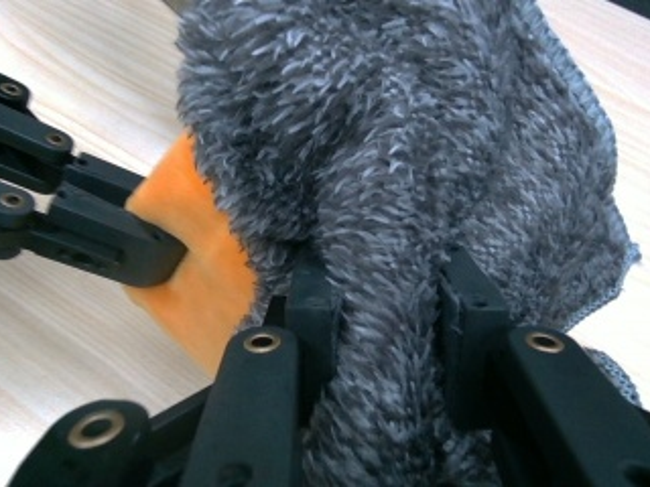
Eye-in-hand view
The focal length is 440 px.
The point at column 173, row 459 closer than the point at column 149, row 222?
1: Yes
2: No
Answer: 1
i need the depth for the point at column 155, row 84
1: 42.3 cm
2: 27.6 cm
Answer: 2
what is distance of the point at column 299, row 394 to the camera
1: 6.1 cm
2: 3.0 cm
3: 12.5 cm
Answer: 1
